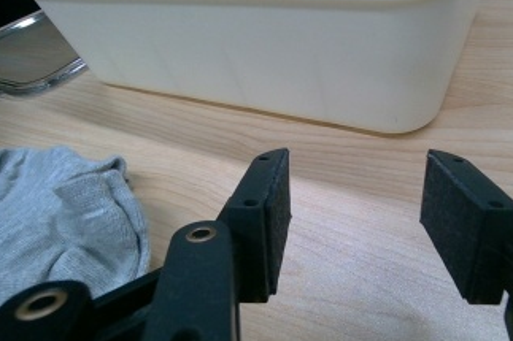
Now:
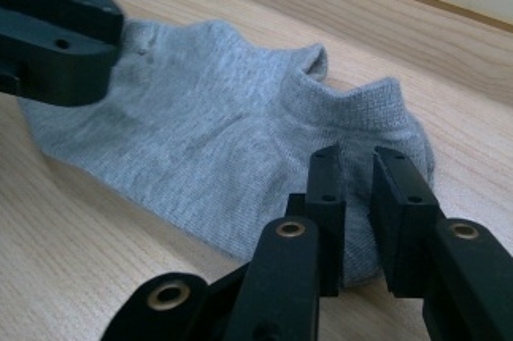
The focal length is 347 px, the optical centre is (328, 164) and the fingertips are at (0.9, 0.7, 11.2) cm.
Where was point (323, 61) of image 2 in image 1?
[119, 164]
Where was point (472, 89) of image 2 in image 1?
[244, 162]
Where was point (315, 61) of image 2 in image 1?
[112, 165]
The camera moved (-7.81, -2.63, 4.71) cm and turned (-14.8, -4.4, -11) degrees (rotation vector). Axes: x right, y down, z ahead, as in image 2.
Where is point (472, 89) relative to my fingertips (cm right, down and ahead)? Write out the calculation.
In image 1: (244, 162)
Lens distortion: small
Corrected for the turn = (244, 162) rotated by (14.8, 4.4, 11) degrees = (280, 57)
Disparity in x = 280 - 472 = -192 px
Pixels from centre = 280 - 328 = -48 px
Depth = (focal length * move right - pixels from centre * move ahead) / disparity = (347 * (-7.81) - (-48) * 4.71) / (-192) = (-2710.07 - (-226.08)) / (-192) = -2483.99 / (-192) = 12.9 cm
Right of the camera = (x - centre x) * depth / focal length = (472 - 328) * 12.9 / 347 = 5.4 cm
Down from the camera = (y - centre y) * depth / focal length = (89 - 164) * 12.9 / 347 = -2.8 cm
From the fingertips = (right, down, depth) - fingertips = (5.4, -2.8, 12.9) - (0.9, 0.7, 11.2) = (4.5, -3.5, 1.7) cm
Between the fingers? no
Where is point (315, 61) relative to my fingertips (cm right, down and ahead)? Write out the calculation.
In image 1: (112, 165)
Lens distortion: small
Corrected for the turn = (112, 165) rotated by (14.8, 4.4, 11) degrees = (150, 36)
Disparity in x = 150 - 315 = -165 px
Pixels from centre = 150 - 328 = -178 px
Depth = (focal length * move right - pixels from centre * move ahead) / disparity = (347 * (-7.81) - (-178) * 4.71) / (-165) = (-2710.07 - (-838.38)) / (-165) = -1871.69 / (-165) = 11.3 cm
Right of the camera = (x - centre x) * depth / focal length = (315 - 328) * 11.3 / 347 = -0.4 cm
Down from the camera = (y - centre y) * depth / focal length = (61 - 164) * 11.3 / 347 = -3.4 cm
From the fingertips = (right, down, depth) - fingertips = (-0.4, -3.4, 11.3) - (0.9, 0.7, 11.2) = (-1.3, -4.1, 0.1) cm
Between the fingers? no
